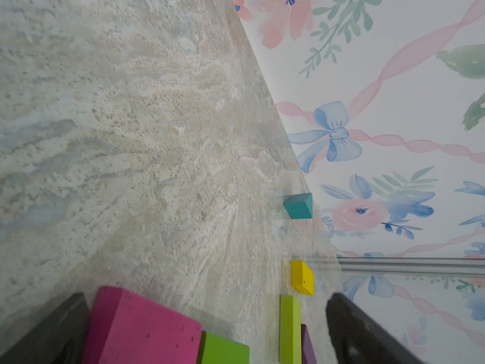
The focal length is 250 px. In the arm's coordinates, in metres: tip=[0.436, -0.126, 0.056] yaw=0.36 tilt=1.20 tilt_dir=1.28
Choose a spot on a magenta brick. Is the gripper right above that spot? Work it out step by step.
Magenta brick: pixel (142, 336)
Spot straight below the gripper: (152, 297)
Error right in the picture ≈ -0.005 m
Error up in the picture ≈ -0.012 m
Picture right, in the arm's axes = (cos(yaw), sin(yaw)) = (cos(0.36), sin(0.36)) = (0.936, 0.352)
Picture up, in the arm's axes = (-sin(yaw), cos(yaw)) = (-0.352, 0.936)
Move = error right × picture right + error up × picture up = -0.005 × (0.936, 0.352) + (-0.012) × (-0.352, 0.936) = (0.000, -0.013) m
Goal = tip + move = (0.436, -0.126) + (0.000, -0.013) = (0.436, -0.139) m
Length of the move = √(0.000² + (-0.013)²) = 0.013 m
Lined up (within 0.02 m)? 0.013 < 0.02, so yes
